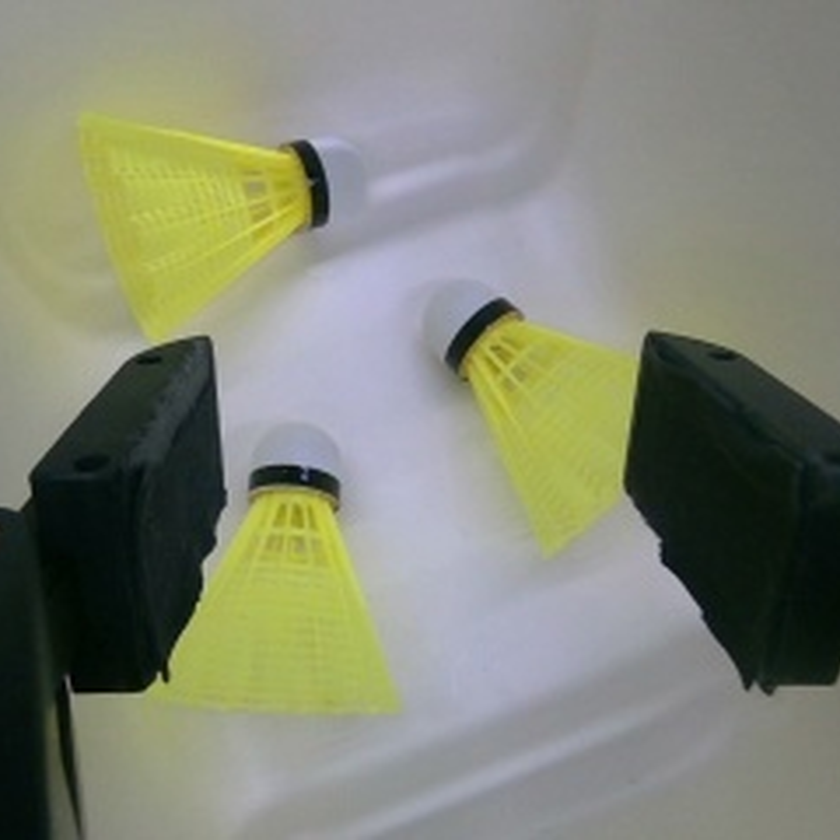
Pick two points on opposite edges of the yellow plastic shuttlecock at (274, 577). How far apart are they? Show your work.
Physical size ≈ 7.7 cm
Edge pixels: (274, 432), (274, 708)
Size in the image = 708 - 432 = 276 px
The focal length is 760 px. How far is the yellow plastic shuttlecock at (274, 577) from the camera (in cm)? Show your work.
Distance from the camera = focal length * physical size / size in the image = 760 * 7.7 / 276 = 21.2 cm
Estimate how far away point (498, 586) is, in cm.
23.2
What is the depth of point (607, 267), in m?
0.241
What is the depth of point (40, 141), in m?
0.199
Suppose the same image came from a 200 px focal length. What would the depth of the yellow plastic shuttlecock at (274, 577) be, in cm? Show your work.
Distance from the camera = focal length * physical size / size in the image = 200 * 7.7 / 276 = 5.6 cm
